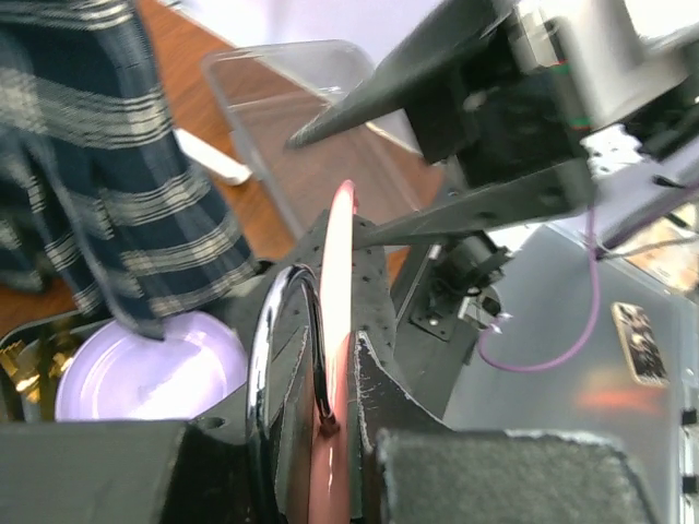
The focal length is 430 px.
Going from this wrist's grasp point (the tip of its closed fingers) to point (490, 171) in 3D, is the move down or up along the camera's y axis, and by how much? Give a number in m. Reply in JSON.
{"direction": "up", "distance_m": 0.070}

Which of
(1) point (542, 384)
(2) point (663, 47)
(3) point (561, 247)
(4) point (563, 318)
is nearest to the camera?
(2) point (663, 47)

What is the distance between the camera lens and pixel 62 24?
222 millimetres

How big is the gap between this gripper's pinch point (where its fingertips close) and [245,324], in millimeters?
434

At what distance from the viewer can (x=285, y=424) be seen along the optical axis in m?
0.07

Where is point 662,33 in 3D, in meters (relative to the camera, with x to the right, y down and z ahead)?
(0.097, -0.073, 0.133)

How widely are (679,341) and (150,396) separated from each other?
34.78 inches

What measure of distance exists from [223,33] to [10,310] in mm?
672

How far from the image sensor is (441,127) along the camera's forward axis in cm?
21.2

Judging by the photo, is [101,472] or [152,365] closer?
[101,472]

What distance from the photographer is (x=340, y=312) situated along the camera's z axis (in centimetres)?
14.2

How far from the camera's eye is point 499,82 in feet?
0.59

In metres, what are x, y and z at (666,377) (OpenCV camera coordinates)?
(0.532, 0.192, 0.723)

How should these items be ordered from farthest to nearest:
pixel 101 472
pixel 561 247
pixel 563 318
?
pixel 561 247, pixel 563 318, pixel 101 472

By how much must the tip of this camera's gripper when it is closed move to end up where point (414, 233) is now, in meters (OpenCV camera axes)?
(0.037, -0.040, 0.062)

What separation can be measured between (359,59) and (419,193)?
0.28 metres

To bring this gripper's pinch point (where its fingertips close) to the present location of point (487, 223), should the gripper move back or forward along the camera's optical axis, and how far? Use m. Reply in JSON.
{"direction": "forward", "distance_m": 0.049}

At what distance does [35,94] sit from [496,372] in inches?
24.13

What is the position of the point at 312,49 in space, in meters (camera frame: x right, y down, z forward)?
(-0.079, -0.387, 0.758)

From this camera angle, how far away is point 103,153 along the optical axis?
29.1 cm

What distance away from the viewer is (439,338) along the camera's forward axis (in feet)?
2.05

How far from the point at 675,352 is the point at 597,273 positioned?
190 millimetres

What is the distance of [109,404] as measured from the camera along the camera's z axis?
1.503ft

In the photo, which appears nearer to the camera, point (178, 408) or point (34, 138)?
point (34, 138)

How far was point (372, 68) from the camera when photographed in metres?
0.79

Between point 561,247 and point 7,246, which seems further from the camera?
point 561,247

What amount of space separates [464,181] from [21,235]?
1.377 ft
